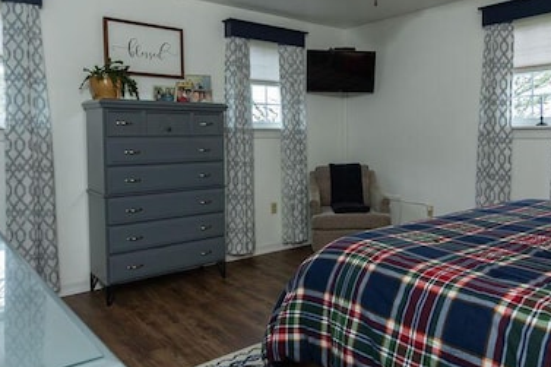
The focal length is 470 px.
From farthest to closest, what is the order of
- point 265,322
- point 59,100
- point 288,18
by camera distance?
1. point 288,18
2. point 59,100
3. point 265,322

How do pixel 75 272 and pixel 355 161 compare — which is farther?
pixel 355 161

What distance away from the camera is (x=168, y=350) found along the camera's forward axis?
2.85 meters

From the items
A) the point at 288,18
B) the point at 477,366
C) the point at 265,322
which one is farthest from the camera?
the point at 288,18

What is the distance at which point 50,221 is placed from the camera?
373cm

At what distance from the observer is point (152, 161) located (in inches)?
146

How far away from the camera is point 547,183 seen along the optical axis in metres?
3.53

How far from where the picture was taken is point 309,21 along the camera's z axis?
4.98m

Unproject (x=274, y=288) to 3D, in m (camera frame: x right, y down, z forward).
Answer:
(0.01, 0.83, 3.83)

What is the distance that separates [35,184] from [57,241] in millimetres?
469

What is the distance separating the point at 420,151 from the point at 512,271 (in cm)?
324

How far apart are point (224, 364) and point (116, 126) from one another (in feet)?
6.11

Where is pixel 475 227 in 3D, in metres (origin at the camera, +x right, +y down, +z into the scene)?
(0.93, 0.20, 2.09)

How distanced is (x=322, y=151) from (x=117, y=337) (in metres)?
2.96

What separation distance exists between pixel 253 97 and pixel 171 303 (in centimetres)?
215

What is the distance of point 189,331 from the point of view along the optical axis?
3.09 meters

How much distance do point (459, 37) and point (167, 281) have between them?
333 cm

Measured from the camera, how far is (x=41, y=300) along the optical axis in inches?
39.5

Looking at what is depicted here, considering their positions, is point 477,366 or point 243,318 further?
point 243,318

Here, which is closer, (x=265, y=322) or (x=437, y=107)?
(x=265, y=322)

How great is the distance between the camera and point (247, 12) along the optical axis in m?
4.59

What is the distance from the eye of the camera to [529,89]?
3634 millimetres

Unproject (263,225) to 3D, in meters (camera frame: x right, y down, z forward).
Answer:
(-0.10, 0.42, 4.89)
